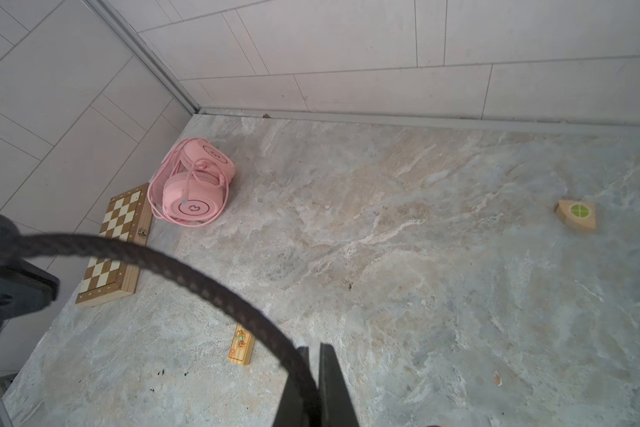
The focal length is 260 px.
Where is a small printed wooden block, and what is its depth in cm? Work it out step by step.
Location: (577, 212)
Edges: (574, 229), (577, 201)
Size in the image = sqrt((577 - 574)**2 + (229 - 201)**2) = 28 px
True size ~ 3.0 cm
Distance = focal length * true size / size in the image = 260 * 3.0 / 28 = 27.9 cm
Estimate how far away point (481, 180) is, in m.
0.357
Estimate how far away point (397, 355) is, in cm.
30.4
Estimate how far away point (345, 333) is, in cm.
33.4
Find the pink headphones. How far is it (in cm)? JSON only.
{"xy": [187, 193], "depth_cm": 44.5}
